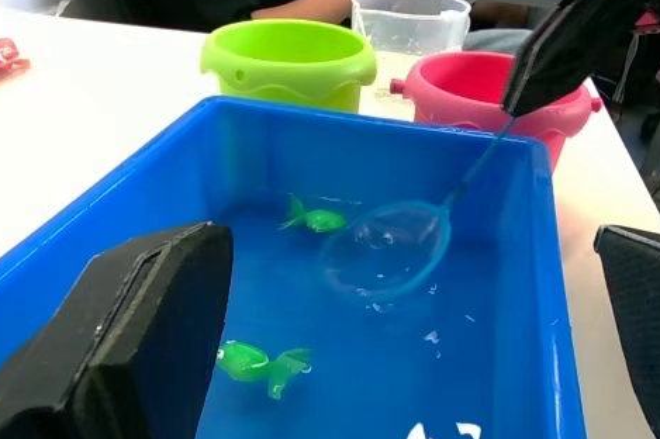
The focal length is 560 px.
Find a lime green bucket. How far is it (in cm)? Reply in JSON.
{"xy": [283, 73], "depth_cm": 32.6}
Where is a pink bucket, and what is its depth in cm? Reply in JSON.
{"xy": [446, 102], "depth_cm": 29.6}
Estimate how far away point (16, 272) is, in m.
0.185
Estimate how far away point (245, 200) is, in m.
0.336
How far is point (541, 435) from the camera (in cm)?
15.5
